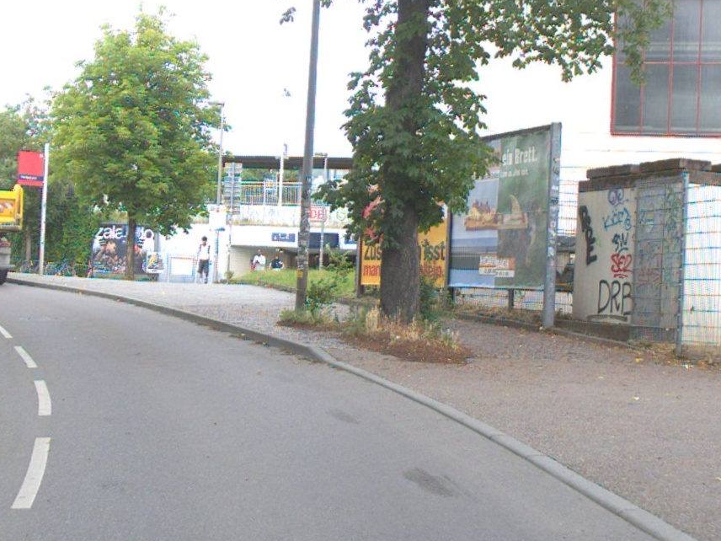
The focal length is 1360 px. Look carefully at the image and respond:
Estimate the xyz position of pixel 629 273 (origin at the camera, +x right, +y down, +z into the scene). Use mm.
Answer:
(4288, 43, 21898)

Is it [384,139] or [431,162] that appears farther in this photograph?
[384,139]

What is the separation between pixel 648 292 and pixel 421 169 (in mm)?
4742

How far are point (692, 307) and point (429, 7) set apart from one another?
229 inches

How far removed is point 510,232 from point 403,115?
5.43m

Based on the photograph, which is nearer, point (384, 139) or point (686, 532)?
point (686, 532)

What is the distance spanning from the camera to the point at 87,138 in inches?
2076

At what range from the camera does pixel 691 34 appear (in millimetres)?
41019

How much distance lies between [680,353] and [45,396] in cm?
925

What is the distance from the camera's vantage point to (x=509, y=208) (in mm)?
23995

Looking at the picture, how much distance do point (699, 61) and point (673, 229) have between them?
70.6 feet

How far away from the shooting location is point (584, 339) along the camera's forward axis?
21.3 metres

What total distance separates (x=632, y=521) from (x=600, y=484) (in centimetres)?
91

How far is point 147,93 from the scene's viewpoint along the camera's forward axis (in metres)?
53.7

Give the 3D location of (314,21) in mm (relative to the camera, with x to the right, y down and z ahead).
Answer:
(-779, -4018, 23000)

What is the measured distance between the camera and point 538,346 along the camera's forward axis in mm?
19699

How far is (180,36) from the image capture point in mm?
57598

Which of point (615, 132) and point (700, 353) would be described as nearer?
point (700, 353)

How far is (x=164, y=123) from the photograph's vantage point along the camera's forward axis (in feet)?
181

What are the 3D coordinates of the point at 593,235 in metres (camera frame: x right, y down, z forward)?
(3.90, -0.55, 22.99)

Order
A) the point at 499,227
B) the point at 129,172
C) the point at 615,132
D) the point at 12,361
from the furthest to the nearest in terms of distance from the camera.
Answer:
1. the point at 129,172
2. the point at 615,132
3. the point at 499,227
4. the point at 12,361

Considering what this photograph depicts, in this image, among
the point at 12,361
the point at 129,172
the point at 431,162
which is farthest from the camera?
the point at 129,172

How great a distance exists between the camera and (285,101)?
7261cm
